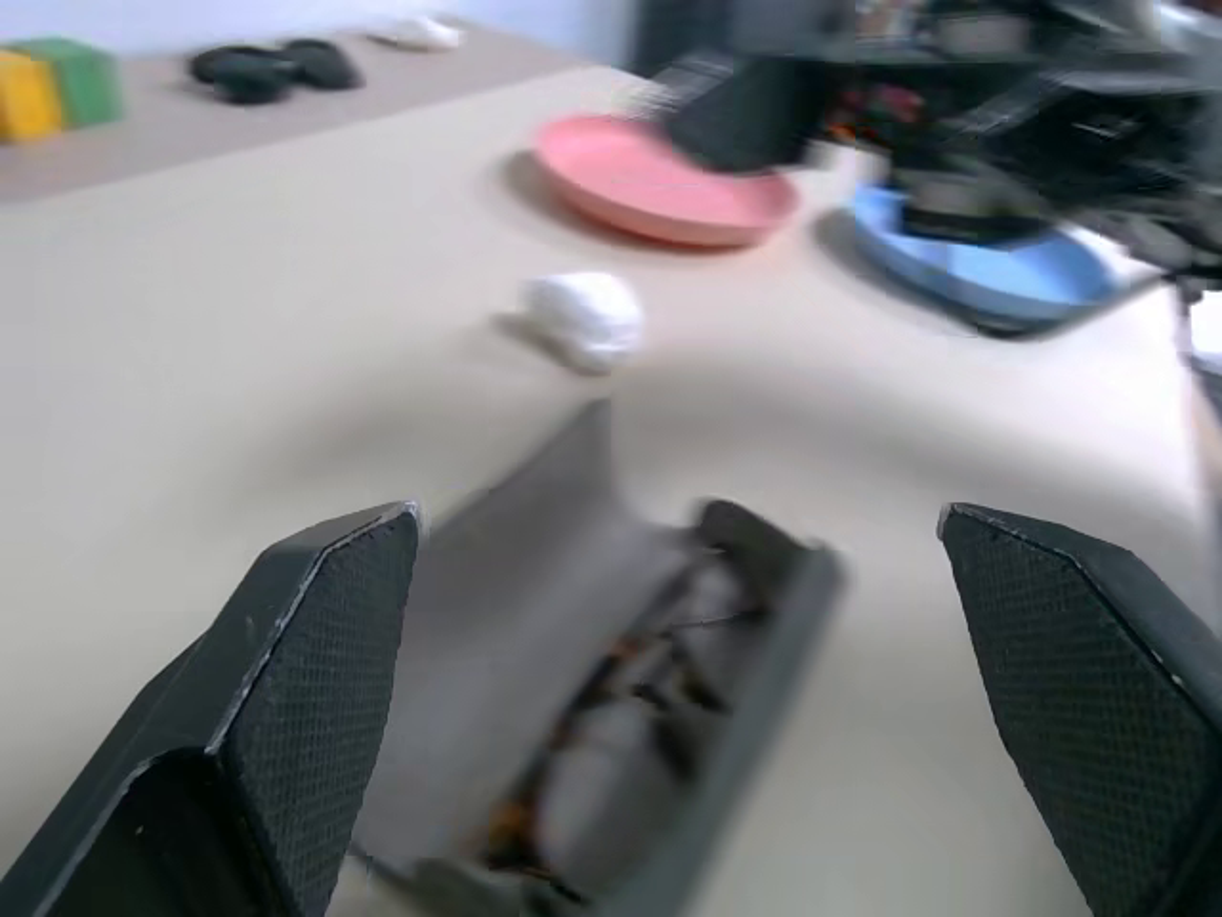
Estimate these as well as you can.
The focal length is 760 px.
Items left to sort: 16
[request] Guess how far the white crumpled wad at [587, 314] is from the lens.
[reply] 34.5 cm
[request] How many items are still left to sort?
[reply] 16 items
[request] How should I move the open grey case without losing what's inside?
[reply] Keep it level and lift it gently so the contents don't fall out.
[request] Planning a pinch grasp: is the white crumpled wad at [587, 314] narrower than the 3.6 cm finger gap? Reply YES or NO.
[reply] NO
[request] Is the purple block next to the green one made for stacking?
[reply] That block is yellow, not purple.
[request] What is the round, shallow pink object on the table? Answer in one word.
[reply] Plate
